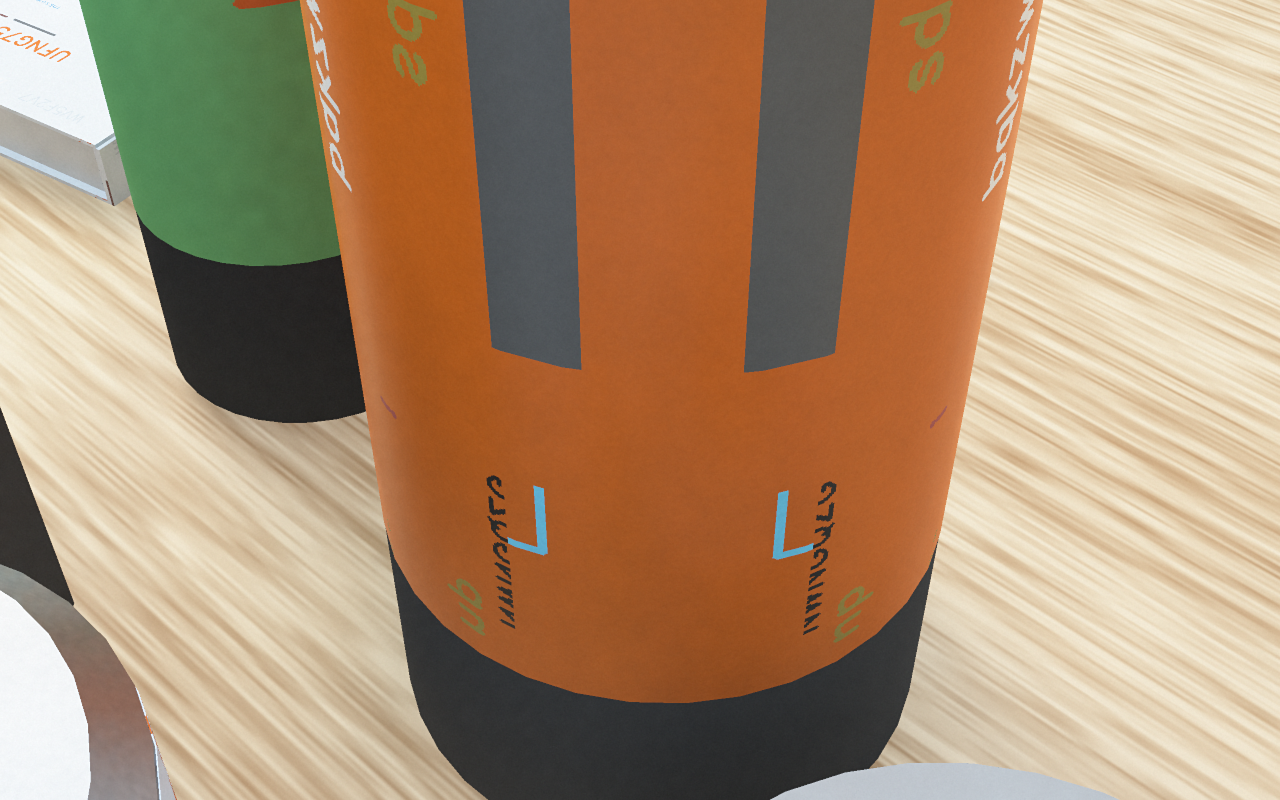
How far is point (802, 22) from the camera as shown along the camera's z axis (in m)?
0.15

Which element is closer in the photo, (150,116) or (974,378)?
(150,116)

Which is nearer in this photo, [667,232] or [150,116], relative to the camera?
[667,232]

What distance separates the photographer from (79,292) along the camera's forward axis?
350 millimetres

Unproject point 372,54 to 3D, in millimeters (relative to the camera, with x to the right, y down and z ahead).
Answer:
(-28, -36, 167)

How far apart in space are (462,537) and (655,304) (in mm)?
55

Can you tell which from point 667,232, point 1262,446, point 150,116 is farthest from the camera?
point 1262,446

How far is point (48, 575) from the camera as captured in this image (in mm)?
274

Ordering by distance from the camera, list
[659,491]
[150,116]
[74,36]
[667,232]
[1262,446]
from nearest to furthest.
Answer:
[667,232]
[659,491]
[150,116]
[1262,446]
[74,36]

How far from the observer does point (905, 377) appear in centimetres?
19.5

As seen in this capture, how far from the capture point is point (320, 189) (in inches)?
11.18

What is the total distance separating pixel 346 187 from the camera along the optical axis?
0.19 m

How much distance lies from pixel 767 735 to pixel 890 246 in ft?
0.28

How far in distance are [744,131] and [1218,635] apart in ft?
0.55

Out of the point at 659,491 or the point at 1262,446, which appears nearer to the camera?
the point at 659,491

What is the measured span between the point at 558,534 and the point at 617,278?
44 mm

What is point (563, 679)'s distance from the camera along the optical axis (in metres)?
0.22

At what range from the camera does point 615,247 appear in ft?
0.55

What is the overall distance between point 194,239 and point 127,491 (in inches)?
2.04

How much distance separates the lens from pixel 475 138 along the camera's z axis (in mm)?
164

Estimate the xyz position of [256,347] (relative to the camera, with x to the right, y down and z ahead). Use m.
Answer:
(-0.073, -0.010, 0.307)

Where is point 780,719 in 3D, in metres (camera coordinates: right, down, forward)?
(0.020, 0.046, 0.231)

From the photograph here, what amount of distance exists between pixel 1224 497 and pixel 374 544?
0.527ft
